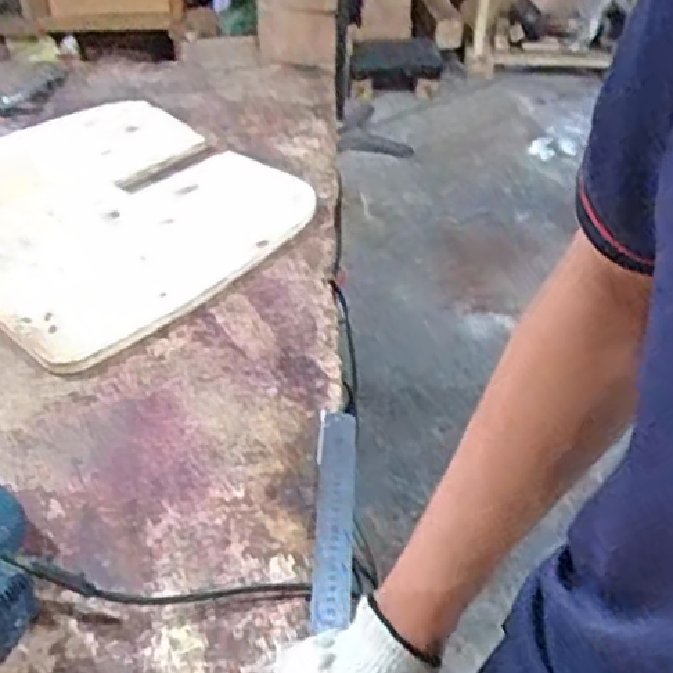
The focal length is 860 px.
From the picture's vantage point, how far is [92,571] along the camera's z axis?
2.139 feet

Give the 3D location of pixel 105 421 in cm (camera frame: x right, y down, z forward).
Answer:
(-21.2, 7.9, 77.5)

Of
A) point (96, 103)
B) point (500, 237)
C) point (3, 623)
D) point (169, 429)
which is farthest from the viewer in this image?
point (500, 237)

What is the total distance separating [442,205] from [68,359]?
5.139 feet

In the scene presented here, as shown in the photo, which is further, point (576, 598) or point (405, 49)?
point (405, 49)

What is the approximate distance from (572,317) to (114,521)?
41.1 centimetres

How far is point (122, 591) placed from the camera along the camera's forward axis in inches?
25.17

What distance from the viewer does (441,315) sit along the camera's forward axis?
1.98m

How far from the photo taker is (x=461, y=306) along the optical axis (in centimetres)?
199.7

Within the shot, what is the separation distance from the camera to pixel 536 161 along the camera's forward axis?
2359 millimetres

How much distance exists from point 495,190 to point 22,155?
144.1cm

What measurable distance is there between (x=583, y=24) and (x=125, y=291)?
6.752ft

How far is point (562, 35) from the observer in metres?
2.59

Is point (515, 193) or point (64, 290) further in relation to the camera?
point (515, 193)

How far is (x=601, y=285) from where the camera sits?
468 mm

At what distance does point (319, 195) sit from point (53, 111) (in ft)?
1.51

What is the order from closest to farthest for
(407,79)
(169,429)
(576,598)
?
(576,598), (169,429), (407,79)

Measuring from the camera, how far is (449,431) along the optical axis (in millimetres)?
1744

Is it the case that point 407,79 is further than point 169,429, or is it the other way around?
point 407,79

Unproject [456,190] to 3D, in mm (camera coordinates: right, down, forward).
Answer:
(305, -374, 2296)

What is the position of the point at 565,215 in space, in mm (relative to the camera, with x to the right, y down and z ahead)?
(554, -291, 2182)

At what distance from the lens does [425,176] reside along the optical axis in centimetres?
234.1

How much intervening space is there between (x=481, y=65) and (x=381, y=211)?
2.291 feet
